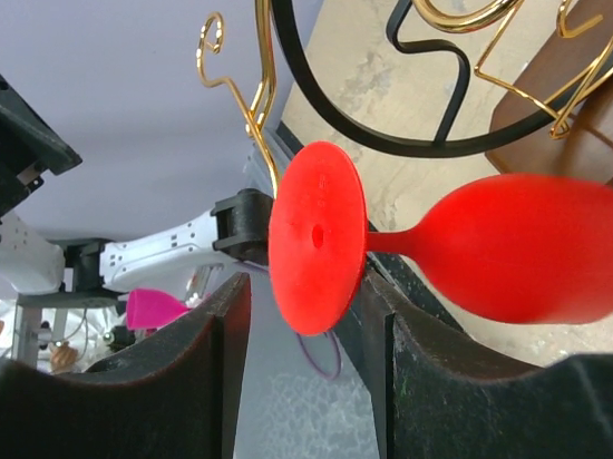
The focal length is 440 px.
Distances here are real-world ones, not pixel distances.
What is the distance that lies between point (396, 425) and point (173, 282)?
40.26 inches

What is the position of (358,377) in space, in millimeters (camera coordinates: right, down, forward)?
(63, 180, 532)

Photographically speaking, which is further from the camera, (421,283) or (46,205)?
(46,205)

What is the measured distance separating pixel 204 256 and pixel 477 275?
0.447m

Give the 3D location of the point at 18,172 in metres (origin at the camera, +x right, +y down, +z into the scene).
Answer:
(-0.201, -0.040, 0.302)

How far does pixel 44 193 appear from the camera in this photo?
75.1 centimetres

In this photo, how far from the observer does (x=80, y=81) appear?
659 mm

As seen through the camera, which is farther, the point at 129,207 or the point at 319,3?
the point at 129,207

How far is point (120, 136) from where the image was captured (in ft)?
2.410

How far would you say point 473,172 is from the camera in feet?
1.388

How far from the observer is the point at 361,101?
23.01 inches

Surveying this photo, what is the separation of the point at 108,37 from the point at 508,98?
0.559 m

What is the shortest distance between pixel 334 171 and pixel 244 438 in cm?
74.4

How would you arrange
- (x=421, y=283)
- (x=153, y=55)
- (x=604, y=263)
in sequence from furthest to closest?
(x=153, y=55) → (x=421, y=283) → (x=604, y=263)

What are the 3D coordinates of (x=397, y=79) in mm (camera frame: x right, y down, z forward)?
(110, -181, 528)

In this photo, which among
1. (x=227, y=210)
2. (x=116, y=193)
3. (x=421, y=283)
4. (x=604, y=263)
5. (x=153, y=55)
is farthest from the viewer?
(x=116, y=193)

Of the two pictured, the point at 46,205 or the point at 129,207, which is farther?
the point at 129,207

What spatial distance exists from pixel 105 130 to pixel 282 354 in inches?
18.35

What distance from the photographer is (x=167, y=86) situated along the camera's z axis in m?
0.713

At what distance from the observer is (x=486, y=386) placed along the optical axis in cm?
4.4

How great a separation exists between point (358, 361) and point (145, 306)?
509 millimetres

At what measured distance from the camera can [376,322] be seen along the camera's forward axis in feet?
0.359

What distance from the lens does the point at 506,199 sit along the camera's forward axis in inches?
6.79
